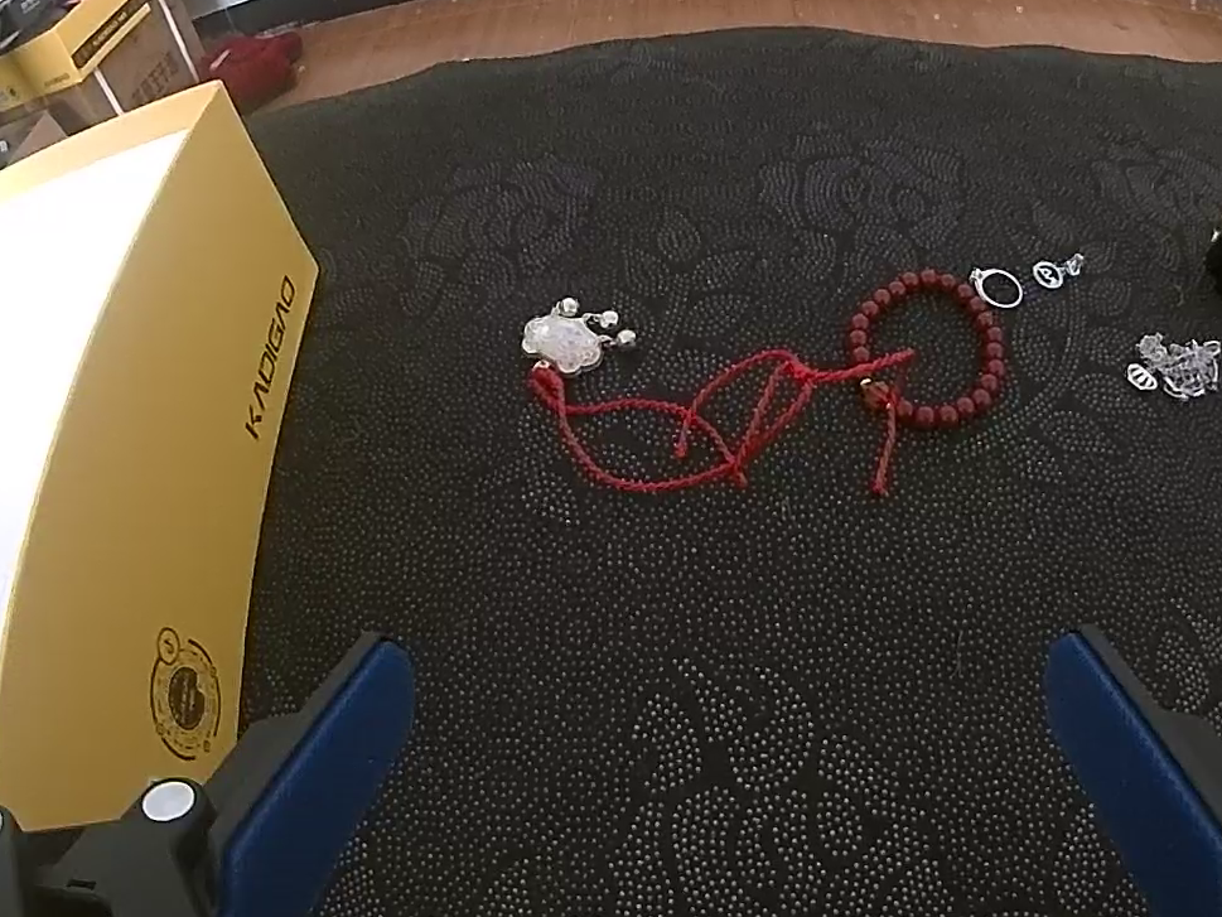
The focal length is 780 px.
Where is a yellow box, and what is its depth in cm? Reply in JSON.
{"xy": [124, 352], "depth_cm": 17.1}
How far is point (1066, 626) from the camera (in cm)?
22.2
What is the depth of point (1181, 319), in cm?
28.5
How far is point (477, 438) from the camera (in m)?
0.265
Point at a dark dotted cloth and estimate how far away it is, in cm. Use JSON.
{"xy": [733, 892], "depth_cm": 18.4}
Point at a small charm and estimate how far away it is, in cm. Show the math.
Pixel: (565, 341)
Edges: (530, 356), (616, 314)
Size in pixels = sqrt((616 - 530)^2 + (356 - 314)^2) = 96 px
Physical size: about 3.5 cm
Depth = focal length * physical size / size in pixels = 780 * 3.5 / 96 = 28.4 cm
